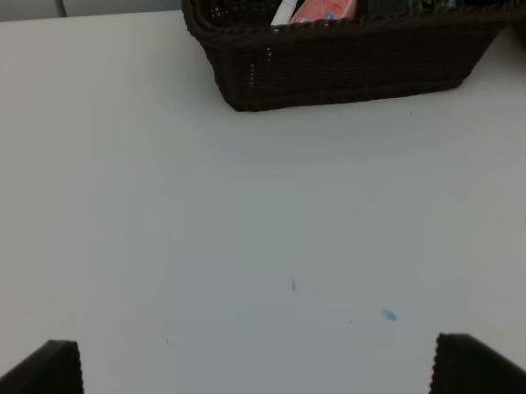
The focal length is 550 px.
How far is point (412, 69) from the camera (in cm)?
51.3
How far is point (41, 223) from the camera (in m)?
0.484
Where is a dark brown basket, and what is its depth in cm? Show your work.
Location: (343, 67)
Endpoints: (206, 55), (482, 55)
Size in pixels = 482 − 206 = 276 px
Real size ≈ 25.1 cm
Depth = focal length × real size ÷ size in pixels = 550 × 25.1 ÷ 276 = 50.0 cm
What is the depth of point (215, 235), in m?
0.471
